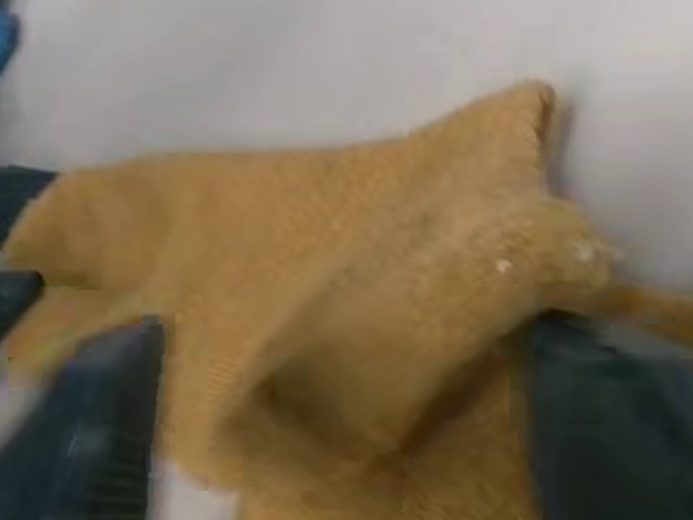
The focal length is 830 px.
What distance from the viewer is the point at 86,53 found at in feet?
1.010

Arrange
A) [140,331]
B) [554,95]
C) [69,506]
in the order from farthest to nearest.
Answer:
[554,95] → [140,331] → [69,506]

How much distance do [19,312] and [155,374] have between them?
118 millimetres

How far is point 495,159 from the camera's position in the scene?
146 millimetres

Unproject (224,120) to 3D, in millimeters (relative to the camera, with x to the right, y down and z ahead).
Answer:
(-35, -40, 230)

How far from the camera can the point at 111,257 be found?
20.1 cm

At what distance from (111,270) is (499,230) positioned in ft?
0.413

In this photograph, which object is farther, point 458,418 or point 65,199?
point 65,199

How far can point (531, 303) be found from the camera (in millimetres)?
100

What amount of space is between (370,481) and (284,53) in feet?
0.491

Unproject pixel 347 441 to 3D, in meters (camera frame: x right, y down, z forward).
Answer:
(0.000, 0.025, 0.111)

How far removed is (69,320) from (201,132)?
0.071 m

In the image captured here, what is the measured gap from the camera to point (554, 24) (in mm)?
179

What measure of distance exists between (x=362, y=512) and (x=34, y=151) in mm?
222

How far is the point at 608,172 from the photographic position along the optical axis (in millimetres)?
150

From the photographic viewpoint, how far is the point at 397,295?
105mm

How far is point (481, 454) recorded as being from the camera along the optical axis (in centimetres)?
10.8

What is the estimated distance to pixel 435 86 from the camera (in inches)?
7.47

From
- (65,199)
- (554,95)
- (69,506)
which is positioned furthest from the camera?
(65,199)

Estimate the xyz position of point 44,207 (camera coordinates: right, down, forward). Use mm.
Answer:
(-79, -14, 210)

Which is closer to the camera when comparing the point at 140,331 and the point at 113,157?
the point at 140,331

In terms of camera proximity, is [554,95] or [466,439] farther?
[554,95]
